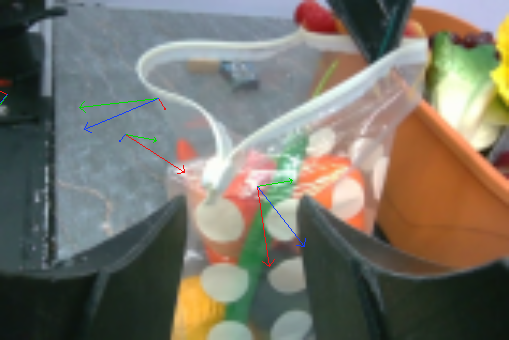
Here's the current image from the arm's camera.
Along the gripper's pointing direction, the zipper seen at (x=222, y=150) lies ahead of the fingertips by 25 millimetres.
